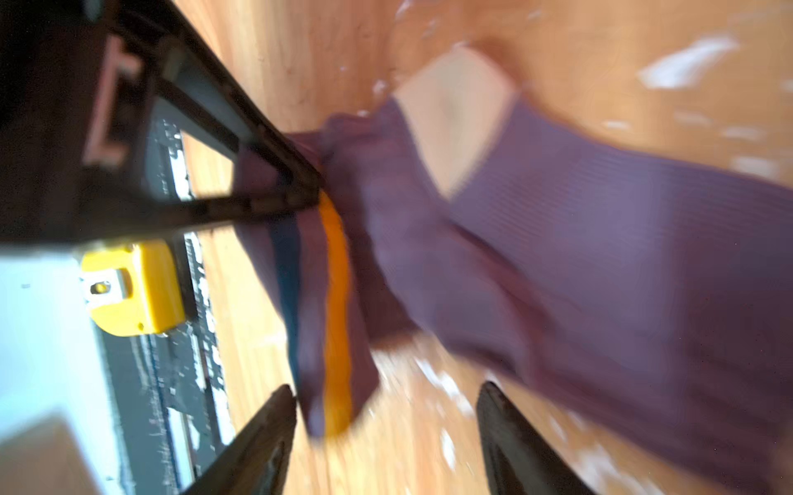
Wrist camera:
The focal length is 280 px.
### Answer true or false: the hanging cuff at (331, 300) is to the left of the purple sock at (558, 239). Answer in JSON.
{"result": "true"}

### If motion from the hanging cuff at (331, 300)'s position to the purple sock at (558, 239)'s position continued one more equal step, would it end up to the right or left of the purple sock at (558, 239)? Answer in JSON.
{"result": "right"}

